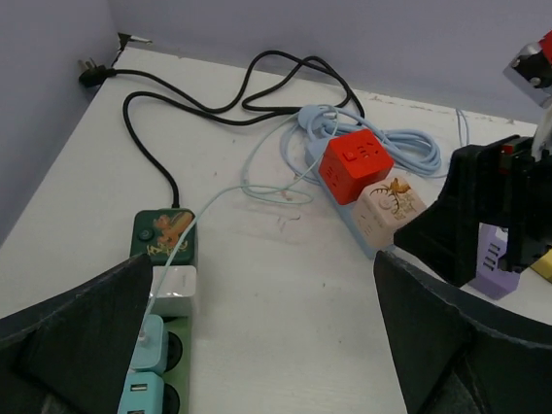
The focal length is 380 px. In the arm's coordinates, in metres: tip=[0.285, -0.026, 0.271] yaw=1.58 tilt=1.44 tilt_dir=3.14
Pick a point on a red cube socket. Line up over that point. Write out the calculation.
Red cube socket: pixel (355, 159)
Going straight down, the gripper lands at: (247, 373)
Error right in the image ≈ 0.108 m
Error up in the image ≈ 0.207 m
Image right, in the arm's axes = (cos(yaw), sin(yaw)) = (cos(1.58), sin(1.58)) = (-0.009, 1.000)
Image up, in the arm's axes = (-sin(yaw), cos(yaw)) = (-1.000, -0.009)
Move = error right × image right + error up × image up = 0.108 × (-0.009, 1.000) + 0.207 × (-1.000, -0.009) = (-0.208, 0.106) m
Goal = tip + move = (0.285, -0.026) + (-0.208, 0.106) = (0.077, 0.080) m
Length of the move = √((-0.208)² + 0.106²) = 0.233 m
Lined up before the move (within 0.02 m)? 0.233 ≥ 0.02, so no
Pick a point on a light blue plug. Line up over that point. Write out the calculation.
Light blue plug: pixel (153, 344)
Going straight down, the gripper lands at: (247, 373)
Error right in the image ≈ -0.079 m
Error up in the image ≈ 0.010 m
Image right, in the arm's axes = (cos(yaw), sin(yaw)) = (cos(1.58), sin(1.58)) = (-0.009, 1.000)
Image up, in the arm's axes = (-sin(yaw), cos(yaw)) = (-1.000, -0.009)
Move = error right × image right + error up × image up = -0.079 × (-0.009, 1.000) + 0.010 × (-1.000, -0.009) = (-0.009, -0.079) m
Goal = tip + move = (0.285, -0.026) + (-0.009, -0.079) = (0.276, -0.105) m
Length of the move = √((-0.009)² + (-0.079)²) = 0.080 m
Lined up before the move (within 0.02 m)? 0.080 ≥ 0.02, so no
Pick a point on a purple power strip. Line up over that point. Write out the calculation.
Purple power strip: pixel (496, 283)
Going straight down, the gripper lands at: (247, 373)
Error right in the image ≈ 0.275 m
Error up in the image ≈ 0.091 m
Image right, in the arm's axes = (cos(yaw), sin(yaw)) = (cos(1.58), sin(1.58)) = (-0.009, 1.000)
Image up, in the arm's axes = (-sin(yaw), cos(yaw)) = (-1.000, -0.009)
Move = error right × image right + error up × image up = 0.275 × (-0.009, 1.000) + 0.091 × (-1.000, -0.009) = (-0.093, 0.274) m
Goal = tip + move = (0.285, -0.026) + (-0.093, 0.274) = (0.192, 0.248) m
Length of the move = √((-0.093)² + 0.274²) = 0.289 m
Lined up before the move (within 0.02 m)? 0.289 ≥ 0.02, so no
